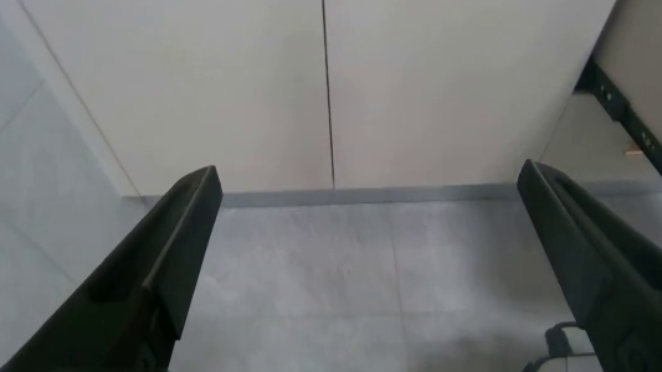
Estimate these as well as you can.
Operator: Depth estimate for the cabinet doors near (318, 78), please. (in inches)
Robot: about 25.5in
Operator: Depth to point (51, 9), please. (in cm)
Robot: about 55.5cm
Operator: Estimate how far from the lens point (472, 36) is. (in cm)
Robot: about 59.8cm
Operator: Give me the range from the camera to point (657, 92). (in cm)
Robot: about 51.2cm
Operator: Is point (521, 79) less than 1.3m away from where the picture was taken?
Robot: yes
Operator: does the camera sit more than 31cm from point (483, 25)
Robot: yes
